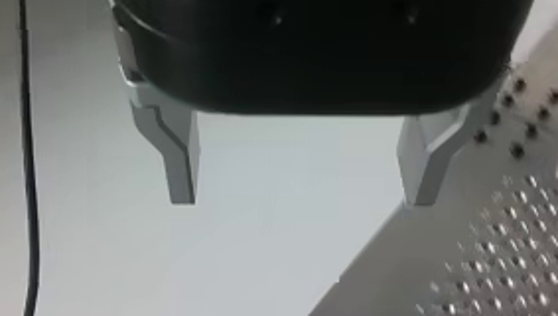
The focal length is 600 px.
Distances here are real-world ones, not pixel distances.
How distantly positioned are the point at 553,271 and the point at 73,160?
110.2cm

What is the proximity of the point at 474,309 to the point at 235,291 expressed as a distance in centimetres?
72.8

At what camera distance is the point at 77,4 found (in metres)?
1.839

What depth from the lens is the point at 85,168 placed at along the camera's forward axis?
1273mm

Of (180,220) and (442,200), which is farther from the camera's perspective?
(180,220)

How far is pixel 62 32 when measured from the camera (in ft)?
5.611

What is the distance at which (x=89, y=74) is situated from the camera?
60.92 inches

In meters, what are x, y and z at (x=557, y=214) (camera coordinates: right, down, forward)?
(0.189, 0.038, 0.416)

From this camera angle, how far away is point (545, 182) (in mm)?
439

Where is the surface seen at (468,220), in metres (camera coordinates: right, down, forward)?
(0.127, 0.042, 0.408)

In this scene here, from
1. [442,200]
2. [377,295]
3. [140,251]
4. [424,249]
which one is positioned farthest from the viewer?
[140,251]

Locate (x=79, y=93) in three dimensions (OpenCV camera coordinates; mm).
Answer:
(-496, -160, 1480)

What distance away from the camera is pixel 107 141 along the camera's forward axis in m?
1.344

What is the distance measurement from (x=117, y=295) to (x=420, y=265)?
2.527 feet

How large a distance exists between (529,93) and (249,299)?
25.48 inches

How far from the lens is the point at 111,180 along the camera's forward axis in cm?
124.5

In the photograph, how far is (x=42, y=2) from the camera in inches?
72.49

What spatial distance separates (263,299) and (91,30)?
3.458 feet

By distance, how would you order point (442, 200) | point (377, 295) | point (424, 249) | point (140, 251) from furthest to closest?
point (140, 251)
point (442, 200)
point (424, 249)
point (377, 295)

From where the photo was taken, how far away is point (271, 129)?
138.4 cm

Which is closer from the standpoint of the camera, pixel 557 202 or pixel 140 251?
pixel 557 202

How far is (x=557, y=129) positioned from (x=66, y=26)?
61.08 inches

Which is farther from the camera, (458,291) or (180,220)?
(180,220)
